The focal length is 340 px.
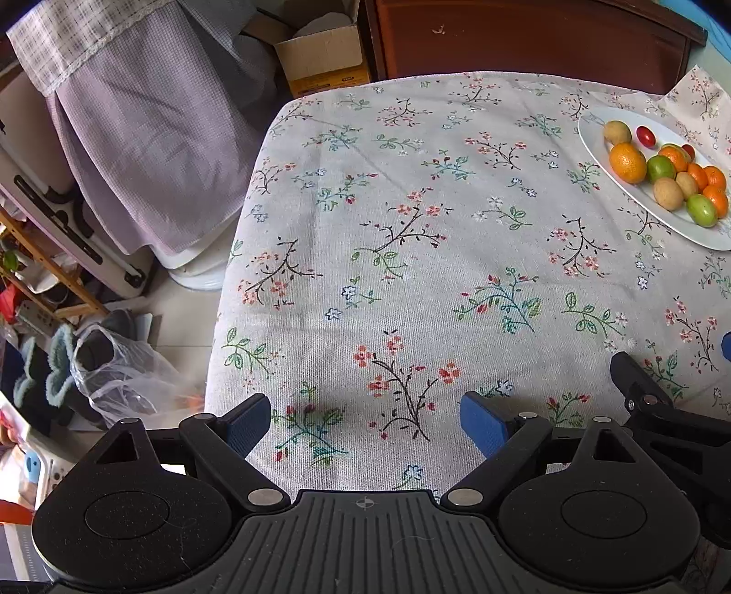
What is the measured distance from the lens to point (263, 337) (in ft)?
0.619

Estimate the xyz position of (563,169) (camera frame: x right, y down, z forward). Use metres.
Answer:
(0.163, -0.121, 0.230)

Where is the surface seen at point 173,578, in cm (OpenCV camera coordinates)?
(-3.0, 4.1, 3.4)

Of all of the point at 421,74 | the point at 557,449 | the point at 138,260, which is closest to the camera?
the point at 557,449

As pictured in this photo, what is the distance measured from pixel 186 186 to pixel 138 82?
7.61 inches

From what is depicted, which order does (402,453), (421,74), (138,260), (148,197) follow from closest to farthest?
(402,453)
(421,74)
(148,197)
(138,260)

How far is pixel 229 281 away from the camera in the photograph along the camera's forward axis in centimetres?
22.1

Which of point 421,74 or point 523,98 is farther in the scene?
point 421,74

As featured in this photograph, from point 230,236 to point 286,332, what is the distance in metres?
0.447

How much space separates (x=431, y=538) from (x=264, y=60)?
0.560m

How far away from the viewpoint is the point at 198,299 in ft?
2.152

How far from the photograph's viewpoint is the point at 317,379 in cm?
17.4

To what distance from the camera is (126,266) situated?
2.048 feet

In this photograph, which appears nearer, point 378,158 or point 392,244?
point 392,244

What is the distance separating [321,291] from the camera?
8.04 inches

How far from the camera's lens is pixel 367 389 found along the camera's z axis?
170 millimetres

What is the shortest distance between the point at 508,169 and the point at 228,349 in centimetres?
24.3

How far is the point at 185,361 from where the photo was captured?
1.920ft

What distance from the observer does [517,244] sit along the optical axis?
0.667 feet

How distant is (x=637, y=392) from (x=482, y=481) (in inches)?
4.36

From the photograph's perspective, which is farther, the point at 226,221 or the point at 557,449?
the point at 226,221

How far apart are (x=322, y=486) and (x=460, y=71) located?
42.7 cm

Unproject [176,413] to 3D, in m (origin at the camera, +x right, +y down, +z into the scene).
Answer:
(-0.300, 0.154, 0.463)
